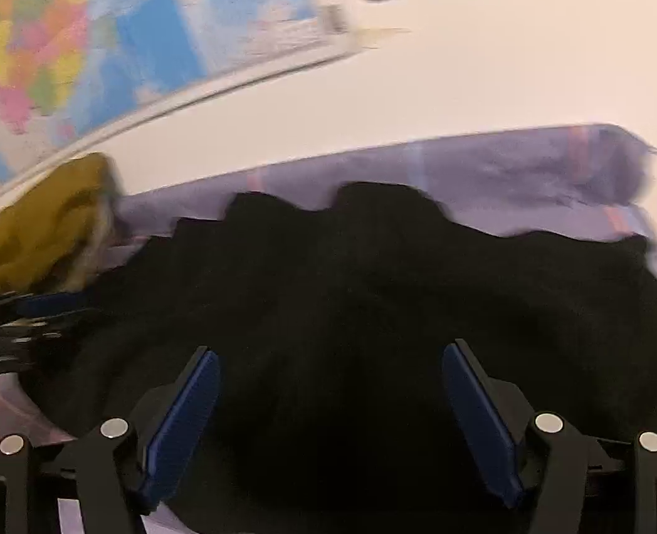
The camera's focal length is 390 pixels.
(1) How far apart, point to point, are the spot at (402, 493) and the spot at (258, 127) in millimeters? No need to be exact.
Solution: approx 352 mm
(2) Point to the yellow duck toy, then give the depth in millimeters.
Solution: This image doesn't seem to have a yellow duck toy in it.
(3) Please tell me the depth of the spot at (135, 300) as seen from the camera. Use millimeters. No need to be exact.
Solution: Estimated at 280 mm.
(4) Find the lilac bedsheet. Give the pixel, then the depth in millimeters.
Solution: (515, 163), 312 mm
